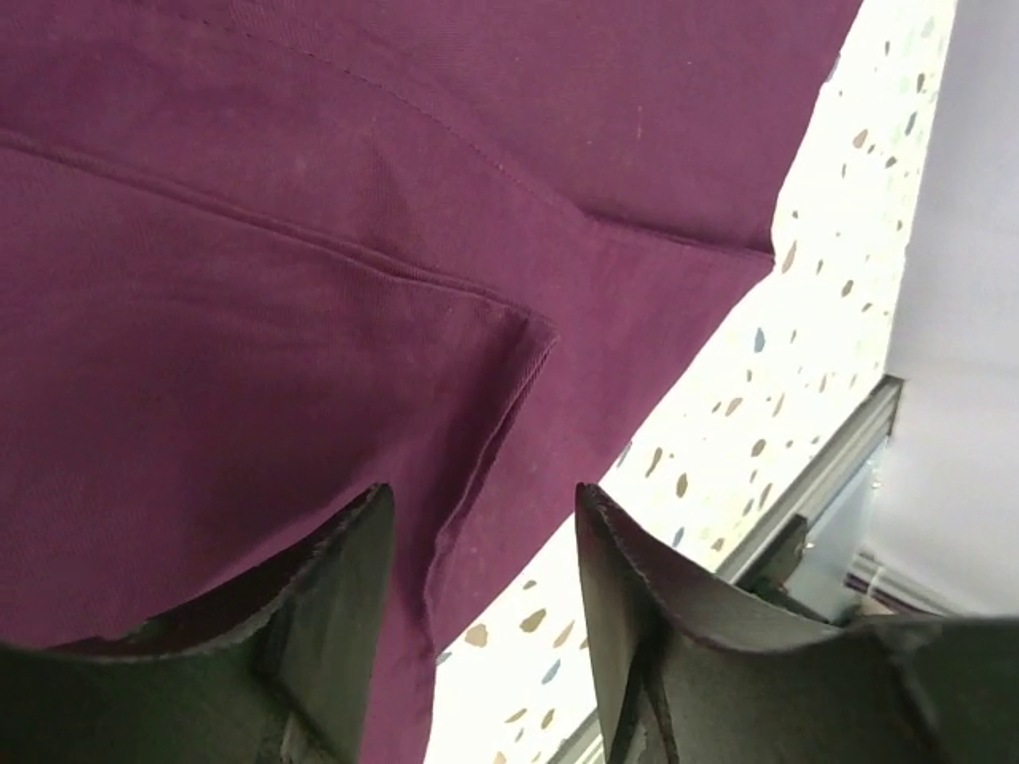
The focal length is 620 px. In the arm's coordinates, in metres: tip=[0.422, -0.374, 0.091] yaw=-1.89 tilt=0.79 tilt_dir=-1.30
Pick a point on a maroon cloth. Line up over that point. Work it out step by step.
Maroon cloth: pixel (335, 247)
Where the gripper would land: (410, 436)
Gap right in the picture ≈ -0.013 m
Gap up in the picture ≈ 0.052 m
Picture right, in the arm's axes = (cos(yaw), sin(yaw)) = (cos(-1.89), sin(-1.89)) = (-0.314, -0.949)
Picture up, in the arm's axes = (-sin(yaw), cos(yaw)) = (0.949, -0.314)
Move = gap right * picture right + gap up * picture up = -0.013 * (-0.314, -0.949) + 0.052 * (0.949, -0.314) = (0.053, -0.004) m
Target = tip + move = (0.422, -0.374) + (0.053, -0.004) = (0.475, -0.378) m
Distance to move = sqrt(0.053^2 + (-0.004)^2) = 0.053 m
Lined up before the move (within 0.02 m)? 0.053 >= 0.02, so no
